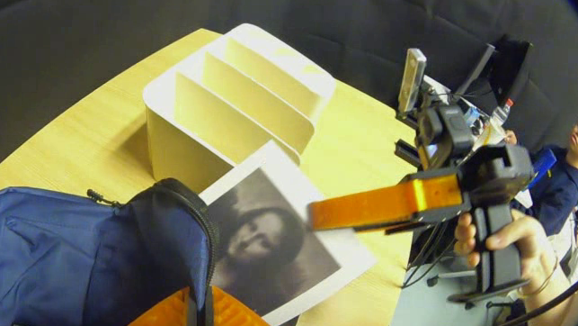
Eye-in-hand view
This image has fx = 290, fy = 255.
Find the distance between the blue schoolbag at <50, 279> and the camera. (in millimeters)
206 millimeters

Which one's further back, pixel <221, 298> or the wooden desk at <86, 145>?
the wooden desk at <86, 145>

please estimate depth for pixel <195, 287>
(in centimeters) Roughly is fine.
12 centimeters

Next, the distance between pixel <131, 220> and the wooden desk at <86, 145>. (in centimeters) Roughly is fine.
26 centimeters

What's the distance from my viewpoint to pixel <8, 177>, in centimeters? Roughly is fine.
32 centimeters

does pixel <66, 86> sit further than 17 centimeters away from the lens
yes

